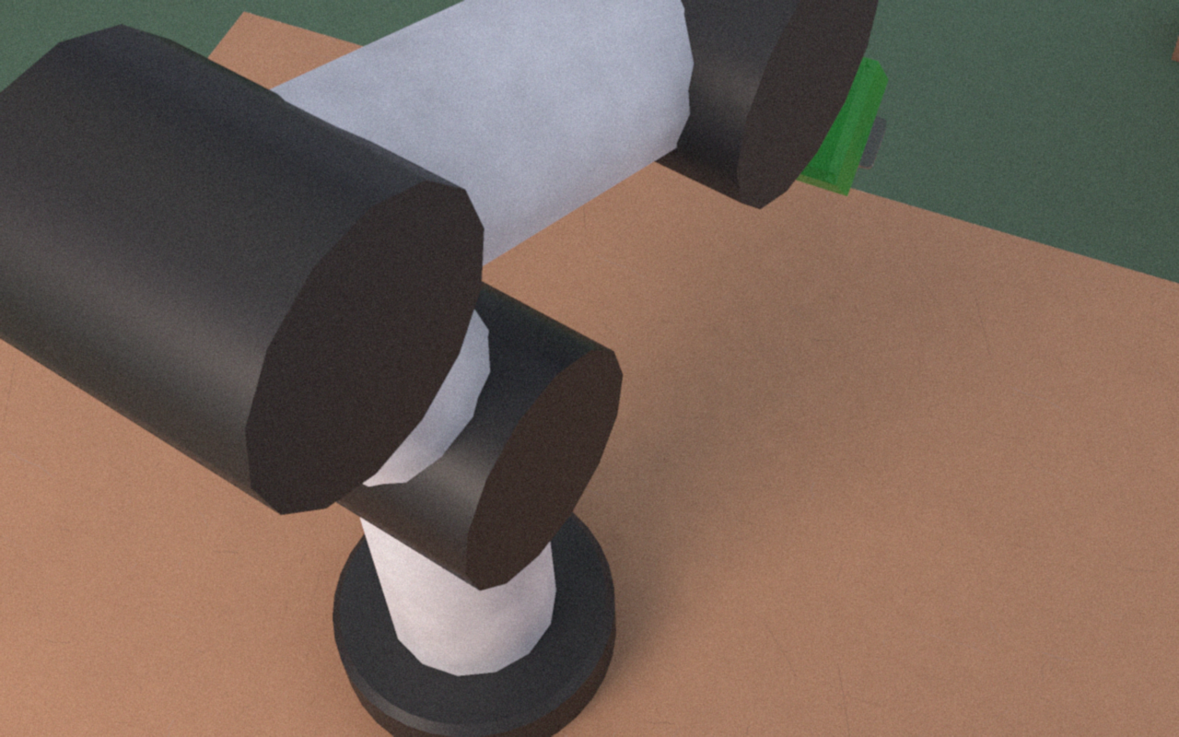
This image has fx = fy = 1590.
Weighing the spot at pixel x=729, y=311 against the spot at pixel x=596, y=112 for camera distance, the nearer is the spot at pixel x=596, y=112.
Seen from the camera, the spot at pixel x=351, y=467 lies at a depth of 446 millimetres.
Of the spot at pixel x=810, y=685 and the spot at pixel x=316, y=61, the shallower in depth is the spot at pixel x=810, y=685.
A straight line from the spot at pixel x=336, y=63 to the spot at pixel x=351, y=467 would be 120 millimetres long.
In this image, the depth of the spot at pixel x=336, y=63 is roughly 470 millimetres.
